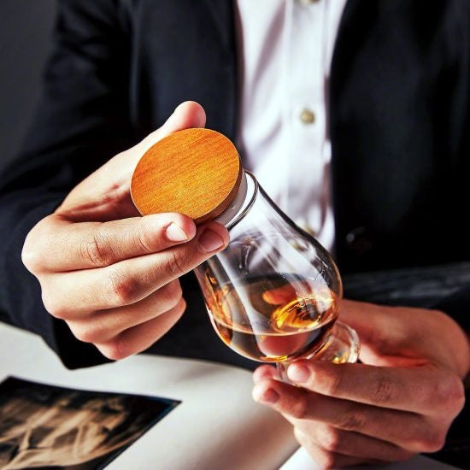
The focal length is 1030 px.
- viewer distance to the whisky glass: 19.7 inches
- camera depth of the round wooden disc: 18.3 inches
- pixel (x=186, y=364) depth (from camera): 25.3 inches
